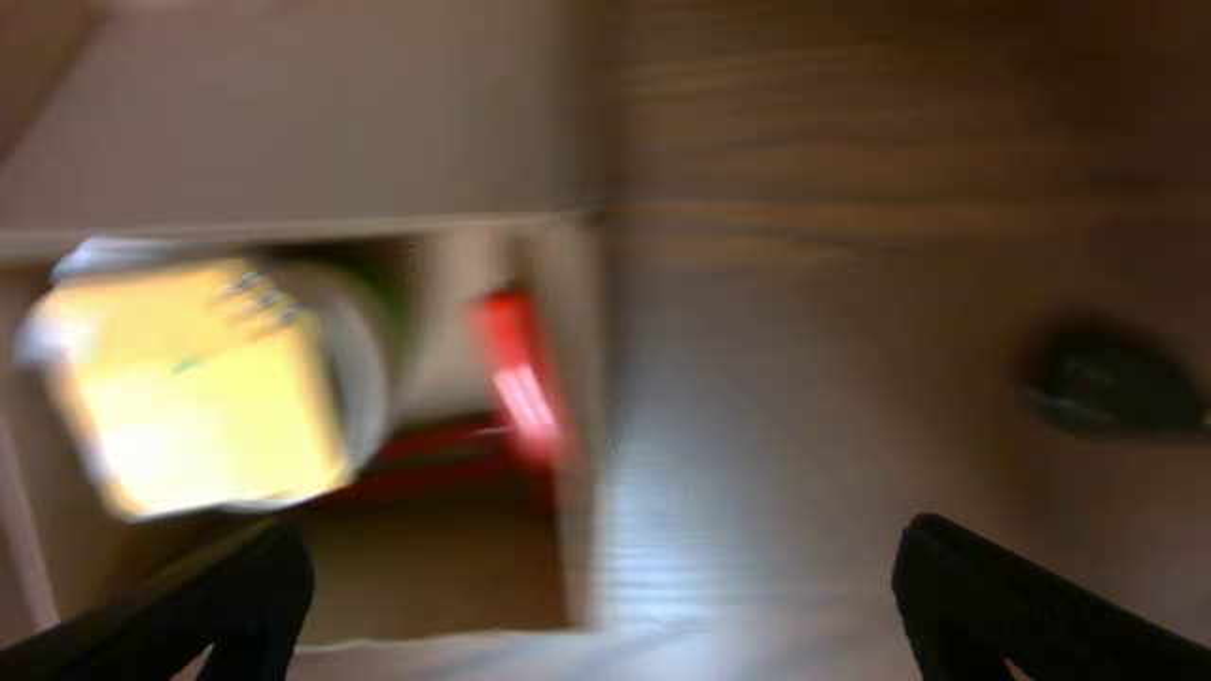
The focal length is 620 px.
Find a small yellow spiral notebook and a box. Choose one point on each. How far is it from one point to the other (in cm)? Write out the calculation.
Small yellow spiral notebook: pixel (192, 390), depth ≈ 18.9 cm
Box: pixel (305, 122), depth ≈ 20.6 cm
Offset across the image ≈ 9.3 cm
Depth offset = 20.6 - 18.9 = 1.7 cm
Total distance = √(offset across the image² + depth offset²) = √(9.3² + 1.7²) = 9.5 cm
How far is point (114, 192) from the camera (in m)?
0.196
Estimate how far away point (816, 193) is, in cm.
27.0
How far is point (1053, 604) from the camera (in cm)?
6.3
